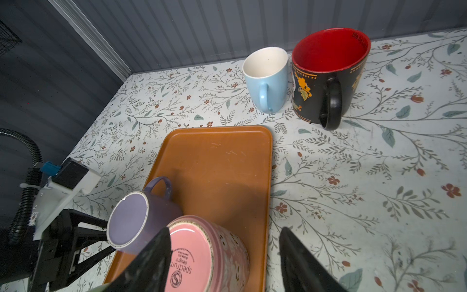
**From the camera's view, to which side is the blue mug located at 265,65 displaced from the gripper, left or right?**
right

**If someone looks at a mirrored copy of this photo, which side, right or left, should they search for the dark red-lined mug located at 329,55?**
left

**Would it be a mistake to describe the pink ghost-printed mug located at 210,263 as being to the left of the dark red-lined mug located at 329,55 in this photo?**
no

